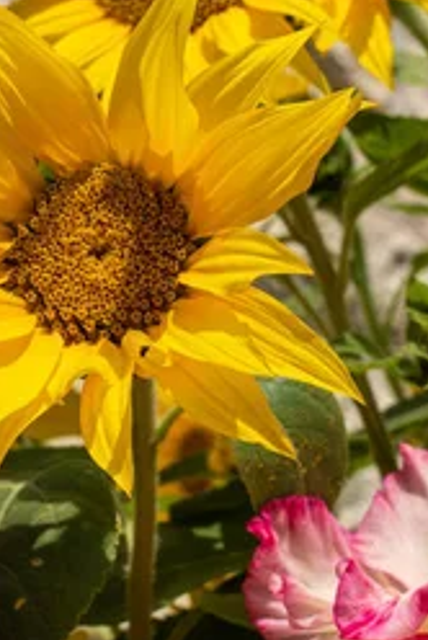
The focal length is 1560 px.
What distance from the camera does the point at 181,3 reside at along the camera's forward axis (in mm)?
443

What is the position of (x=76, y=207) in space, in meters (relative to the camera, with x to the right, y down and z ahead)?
(-0.04, -0.03, 0.47)

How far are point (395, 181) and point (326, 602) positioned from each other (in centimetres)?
20

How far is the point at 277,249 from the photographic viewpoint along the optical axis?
0.43m

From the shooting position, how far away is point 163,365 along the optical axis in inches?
16.4

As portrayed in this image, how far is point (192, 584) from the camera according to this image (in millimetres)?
543

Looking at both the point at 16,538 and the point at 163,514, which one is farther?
the point at 163,514

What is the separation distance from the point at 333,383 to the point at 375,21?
0.74 feet

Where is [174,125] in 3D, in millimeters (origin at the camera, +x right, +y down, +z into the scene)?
(-12, -56, 449)

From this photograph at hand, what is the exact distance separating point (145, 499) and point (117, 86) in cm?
13

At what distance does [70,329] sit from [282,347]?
6cm

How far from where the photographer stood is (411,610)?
1.33ft

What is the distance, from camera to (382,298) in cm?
134

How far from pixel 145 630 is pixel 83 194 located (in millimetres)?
150

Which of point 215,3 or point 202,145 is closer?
point 202,145

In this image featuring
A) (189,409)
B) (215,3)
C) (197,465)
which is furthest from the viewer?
(197,465)

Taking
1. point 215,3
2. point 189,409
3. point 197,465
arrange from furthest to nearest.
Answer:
1. point 197,465
2. point 215,3
3. point 189,409

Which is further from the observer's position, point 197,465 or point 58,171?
point 197,465

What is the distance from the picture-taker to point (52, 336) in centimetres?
44

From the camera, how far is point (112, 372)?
16.4 inches

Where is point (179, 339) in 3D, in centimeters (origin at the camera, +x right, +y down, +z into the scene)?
(-1, 1, 42)

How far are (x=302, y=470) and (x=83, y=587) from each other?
7 centimetres

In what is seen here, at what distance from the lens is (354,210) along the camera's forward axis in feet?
1.98
